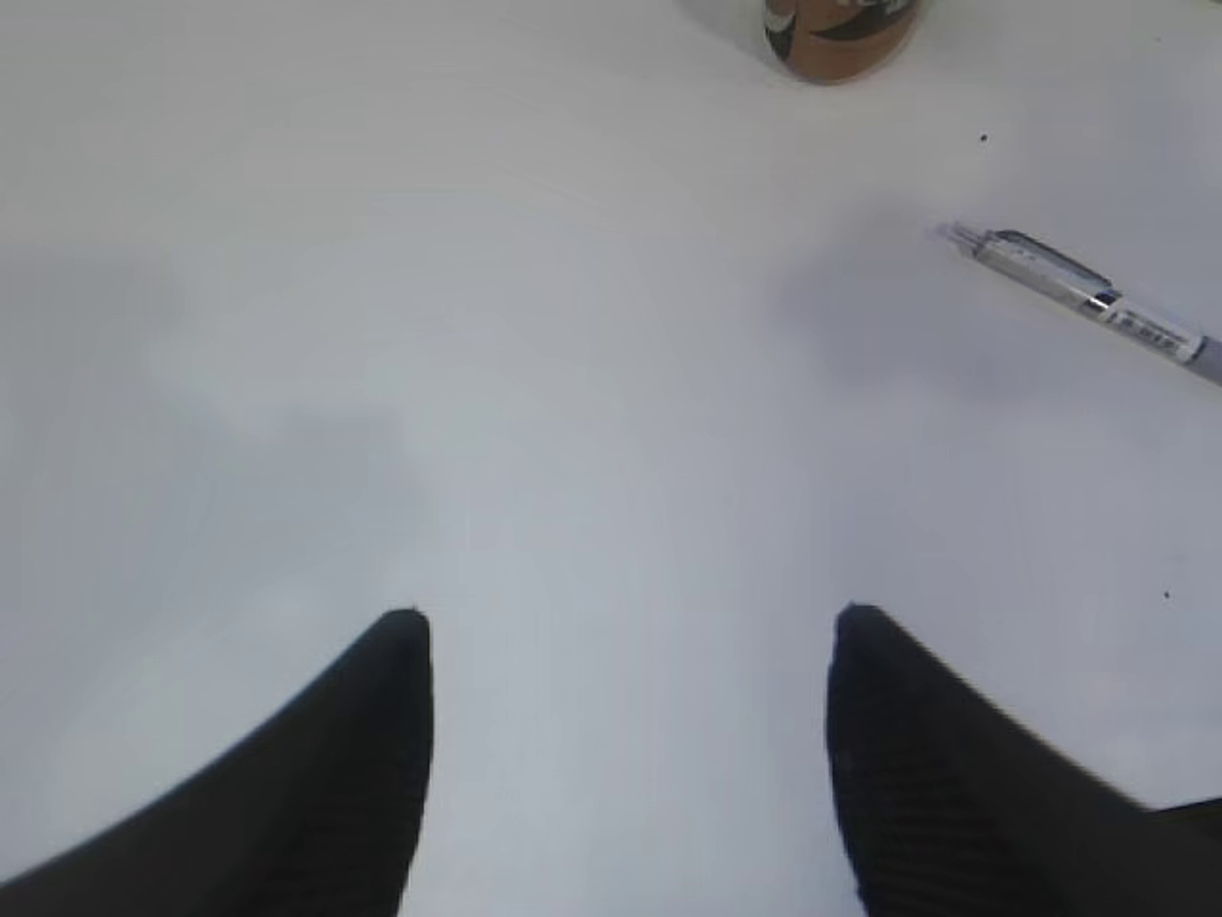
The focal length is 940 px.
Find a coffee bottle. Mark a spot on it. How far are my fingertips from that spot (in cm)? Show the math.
Where the fingertips would meet: pixel (631, 675), depth ≈ 12.0 cm
Coffee bottle: pixel (829, 39), depth ≈ 33.4 cm
Forward = object depth - fingertip depth = 33.4 - 12.0 = 21.4 cm
Right of the fingertips ≈ 7.4 cm
Down from the fingertips ≈ -16.9 cm
Distance = sqrt(forward^2 + right^2 + down^2) = sqrt(21.4^2 + 7.4^2 + (-16.9)^2) = 28.3 cm
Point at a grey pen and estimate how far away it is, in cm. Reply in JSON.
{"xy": [1012, 253], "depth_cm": 34.5}
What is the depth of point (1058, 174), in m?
0.355
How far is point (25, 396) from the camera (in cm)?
37.8
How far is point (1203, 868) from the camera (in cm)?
6.7
